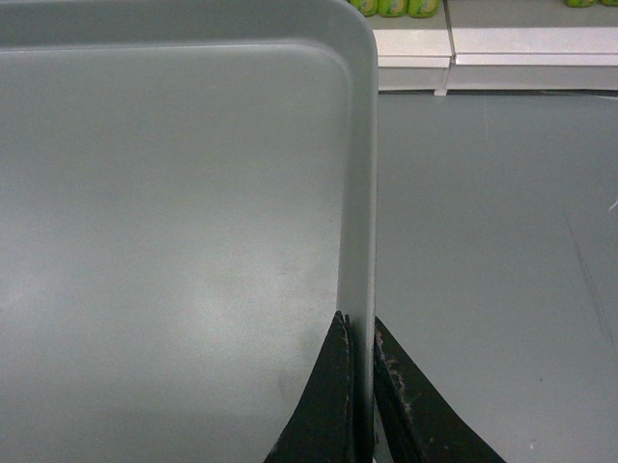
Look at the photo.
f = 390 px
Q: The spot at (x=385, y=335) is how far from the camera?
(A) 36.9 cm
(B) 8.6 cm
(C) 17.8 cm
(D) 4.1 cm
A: B
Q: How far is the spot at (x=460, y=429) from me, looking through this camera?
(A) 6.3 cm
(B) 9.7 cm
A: A
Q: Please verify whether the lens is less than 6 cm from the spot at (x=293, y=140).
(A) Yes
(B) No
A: B
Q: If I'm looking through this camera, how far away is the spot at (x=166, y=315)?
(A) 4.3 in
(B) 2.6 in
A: A
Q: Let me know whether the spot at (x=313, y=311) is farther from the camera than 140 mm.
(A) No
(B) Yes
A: A
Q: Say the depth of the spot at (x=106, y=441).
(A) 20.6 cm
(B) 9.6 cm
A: B
